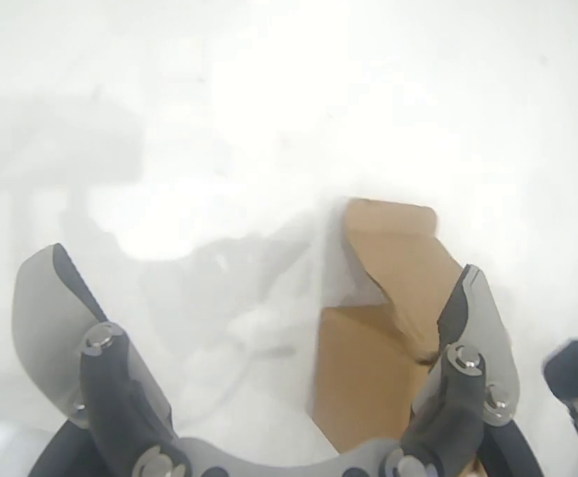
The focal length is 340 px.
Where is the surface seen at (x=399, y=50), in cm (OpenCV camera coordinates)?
(7.7, -13.1, 23.5)

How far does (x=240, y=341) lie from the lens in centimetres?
20.0

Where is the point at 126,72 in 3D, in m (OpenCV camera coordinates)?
(-0.079, -0.080, 0.163)

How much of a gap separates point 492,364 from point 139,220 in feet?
0.528

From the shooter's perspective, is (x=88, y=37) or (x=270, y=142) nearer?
(x=88, y=37)

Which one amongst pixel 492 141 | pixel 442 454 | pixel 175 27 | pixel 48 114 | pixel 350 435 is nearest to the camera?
pixel 442 454

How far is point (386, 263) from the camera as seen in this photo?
0.635 ft

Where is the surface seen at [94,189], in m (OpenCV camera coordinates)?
(-0.094, -0.024, 0.161)

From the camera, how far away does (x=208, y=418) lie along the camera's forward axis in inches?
7.72

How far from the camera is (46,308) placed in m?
0.086

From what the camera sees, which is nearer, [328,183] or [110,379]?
[110,379]

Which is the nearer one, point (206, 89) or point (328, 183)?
point (206, 89)

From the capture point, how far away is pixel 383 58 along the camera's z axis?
0.229 metres

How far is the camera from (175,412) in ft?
0.614

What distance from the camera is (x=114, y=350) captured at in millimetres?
81

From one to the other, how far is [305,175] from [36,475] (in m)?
0.180

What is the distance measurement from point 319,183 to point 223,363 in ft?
0.407

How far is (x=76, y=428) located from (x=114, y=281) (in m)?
0.101

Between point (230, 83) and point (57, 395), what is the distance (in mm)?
164

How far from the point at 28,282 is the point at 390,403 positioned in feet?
0.544

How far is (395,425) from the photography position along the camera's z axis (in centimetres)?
16.6

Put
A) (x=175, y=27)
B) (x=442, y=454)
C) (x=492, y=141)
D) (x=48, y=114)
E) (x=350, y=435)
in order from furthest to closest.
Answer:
(x=492, y=141) > (x=350, y=435) > (x=175, y=27) > (x=48, y=114) > (x=442, y=454)

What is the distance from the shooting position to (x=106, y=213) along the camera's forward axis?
0.164m
